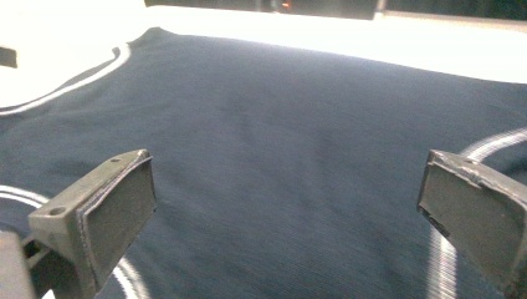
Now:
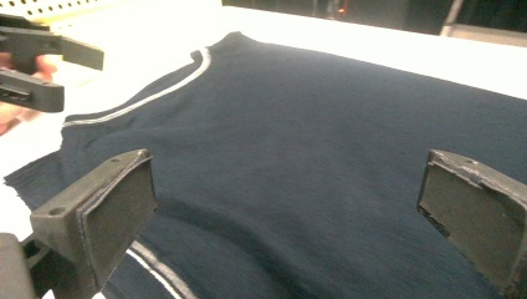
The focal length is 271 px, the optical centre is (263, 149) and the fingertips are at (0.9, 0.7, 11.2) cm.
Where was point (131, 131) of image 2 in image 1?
[49, 118]
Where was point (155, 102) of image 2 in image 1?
[72, 93]
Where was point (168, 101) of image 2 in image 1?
[86, 91]
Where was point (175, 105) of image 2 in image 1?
[96, 94]
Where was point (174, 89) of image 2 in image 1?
[92, 80]
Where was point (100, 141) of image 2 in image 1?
[16, 129]
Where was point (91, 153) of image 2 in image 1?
[8, 139]
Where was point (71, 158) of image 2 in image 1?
out of view
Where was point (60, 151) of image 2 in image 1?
out of view
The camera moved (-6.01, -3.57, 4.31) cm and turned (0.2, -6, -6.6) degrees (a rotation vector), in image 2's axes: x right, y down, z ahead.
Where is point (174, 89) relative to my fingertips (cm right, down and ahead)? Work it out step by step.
Same point in image 1: (92, 80)
Lens distortion: small
With the camera's turn undone = (92, 80) rotated by (-0.2, 6, 6.6) degrees = (138, 68)
Parallax in x = 138 - 174 = -36 px
Pixels from centre = 138 - 263 = -125 px
Depth = (focal length * move right - pixels from centre * move ahead) / parallax = (271 * (-6.01) - (-125) * 4.31) / (-36) = (-1628.71 - (-538.75)) / (-36) = -1089.96 / (-36) = 30.3 cm
Right of the camera = (x - centre x) * depth / focal length = (174 - 263) * 30.3 / 271 = -10.0 cm
Down from the camera = (y - centre y) * depth / focal length = (89 - 149) * 30.3 / 271 = -6.7 cm
Offset = (right, down, depth) - fingertips = (-10.0, -6.7, 30.3) - (0.9, 0.7, 11.2) = (-10.9, -7.4, 19.1) cm
Is that point where the fingertips would close? no
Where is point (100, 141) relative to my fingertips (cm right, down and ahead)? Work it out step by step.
Same point in image 1: (16, 129)
Lens distortion: small
With the camera's turn undone = (16, 129) rotated by (-0.2, 6, 6.6) degrees = (67, 107)
Parallax in y = 107 - 141 = -34 px
Pixels from centre = 107 - 149 = -42 px
Depth = (focal length * move down - pixels from centre * move ahead) / parallax = (271 * (-3.57) - (-42) * 4.31) / (-34) = (-967.47 - (-181.02)) / (-34) = -786.45 / (-34) = 23.1 cm
Right of the camera = (x - centre x) * depth / focal length = (100 - 263) * 23.1 / 271 = -13.9 cm
Down from the camera = (y - centre y) * depth / focal length = (141 - 149) * 23.1 / 271 = -0.7 cm
Offset = (right, down, depth) - fingertips = (-13.9, -0.7, 23.1) - (0.9, 0.7, 11.2) = (-14.8, -1.4, 11.9) cm
Is that point where the fingertips would close? no
